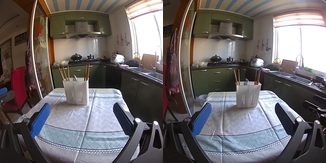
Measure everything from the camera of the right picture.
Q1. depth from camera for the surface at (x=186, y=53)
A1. Looks like 105.6 cm.

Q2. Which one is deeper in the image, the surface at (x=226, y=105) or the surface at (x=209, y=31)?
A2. Farther: the surface at (x=209, y=31)

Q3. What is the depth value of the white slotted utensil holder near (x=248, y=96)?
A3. 44.6 cm or so.

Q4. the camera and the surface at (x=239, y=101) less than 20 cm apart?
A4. no

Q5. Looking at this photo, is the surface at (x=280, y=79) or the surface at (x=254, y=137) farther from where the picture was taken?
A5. The surface at (x=280, y=79), by depth.

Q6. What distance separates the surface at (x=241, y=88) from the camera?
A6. Its depth is about 42.1 cm.

